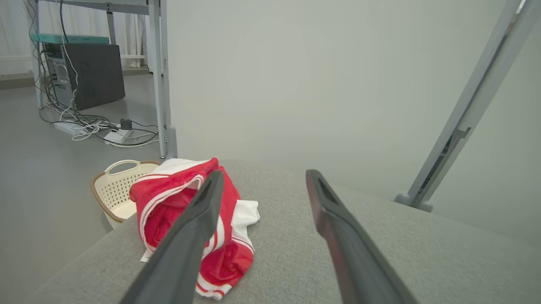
How far back from the lens is pixel (311, 71)? Answer in inches. Answer: Roughly 26.0 inches.
Quick one: depth of the garment near (165, 217)? Answer in inches. Answer: Roughly 9.3 inches.
What depth would a depth sensor at the camera report for pixel (351, 32)? Answer in inches. Answer: Roughly 23.1 inches.
depth check: pixel (368, 252) vs pixel (371, 137), which is farther Answer: Pixel (371, 137).
quick q: pixel (481, 181) under 59 inches from the cam? Answer: Yes.
